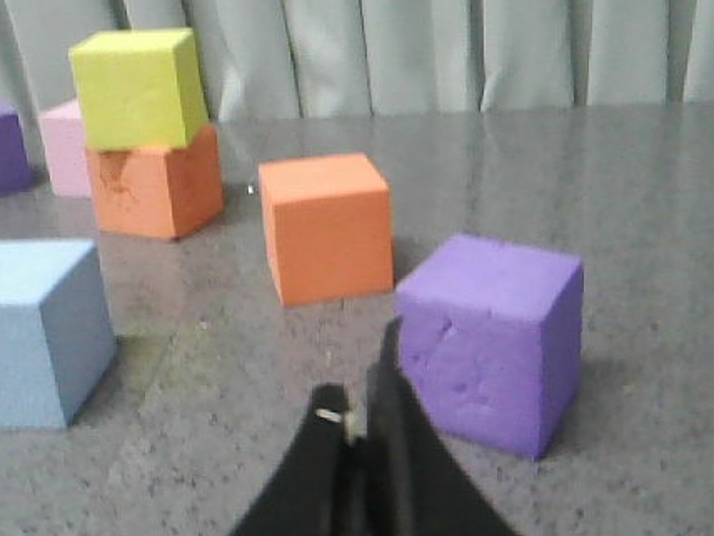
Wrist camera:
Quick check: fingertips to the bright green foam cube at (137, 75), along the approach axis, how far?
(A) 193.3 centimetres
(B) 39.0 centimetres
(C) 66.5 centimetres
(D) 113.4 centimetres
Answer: B
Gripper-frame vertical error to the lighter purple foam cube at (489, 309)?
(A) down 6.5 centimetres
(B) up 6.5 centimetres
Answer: A
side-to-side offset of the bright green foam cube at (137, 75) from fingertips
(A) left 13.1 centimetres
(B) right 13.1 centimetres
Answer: A
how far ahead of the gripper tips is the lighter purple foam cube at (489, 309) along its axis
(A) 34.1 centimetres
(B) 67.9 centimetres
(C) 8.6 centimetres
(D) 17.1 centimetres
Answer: D
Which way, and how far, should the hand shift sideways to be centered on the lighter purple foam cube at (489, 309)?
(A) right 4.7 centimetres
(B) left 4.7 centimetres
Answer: A
